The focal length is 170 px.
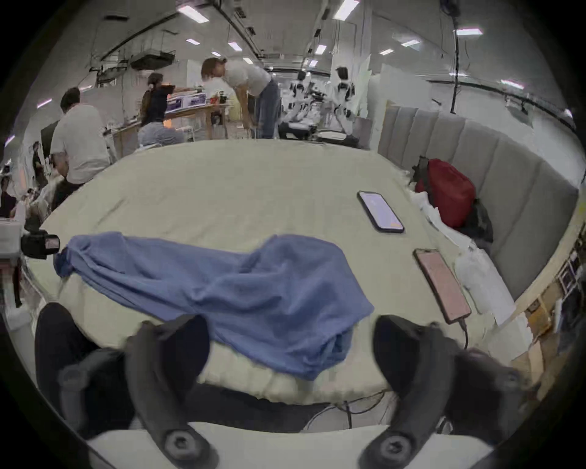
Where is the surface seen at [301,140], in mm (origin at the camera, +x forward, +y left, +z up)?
(3289, -170, 1978)

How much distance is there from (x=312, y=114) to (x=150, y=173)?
3.883 m

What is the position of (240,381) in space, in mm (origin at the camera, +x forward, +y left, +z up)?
(132, 54, -150)

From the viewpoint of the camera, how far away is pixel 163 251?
0.208 m

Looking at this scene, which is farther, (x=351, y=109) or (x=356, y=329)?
(x=351, y=109)

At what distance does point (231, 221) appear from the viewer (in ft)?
1.053

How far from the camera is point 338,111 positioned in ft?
7.577

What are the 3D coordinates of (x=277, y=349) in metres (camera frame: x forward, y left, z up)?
(0.151, 0.016, -0.115)

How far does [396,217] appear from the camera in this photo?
375mm

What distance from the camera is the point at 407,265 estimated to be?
0.272 meters

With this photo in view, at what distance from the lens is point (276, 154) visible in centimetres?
69.8

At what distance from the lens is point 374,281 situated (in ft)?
0.804

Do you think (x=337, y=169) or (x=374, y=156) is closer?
(x=337, y=169)

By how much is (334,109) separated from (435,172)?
2.668 m

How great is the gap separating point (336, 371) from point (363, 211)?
0.347m

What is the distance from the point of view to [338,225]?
0.343 meters

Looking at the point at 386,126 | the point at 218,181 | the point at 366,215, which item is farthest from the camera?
the point at 386,126

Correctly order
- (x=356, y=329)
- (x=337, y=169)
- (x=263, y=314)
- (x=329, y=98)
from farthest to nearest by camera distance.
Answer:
1. (x=329, y=98)
2. (x=337, y=169)
3. (x=356, y=329)
4. (x=263, y=314)

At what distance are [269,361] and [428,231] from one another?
17.35 inches

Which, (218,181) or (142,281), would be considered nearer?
(142,281)

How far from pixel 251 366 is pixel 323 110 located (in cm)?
415.9

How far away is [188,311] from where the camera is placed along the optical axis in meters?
0.170
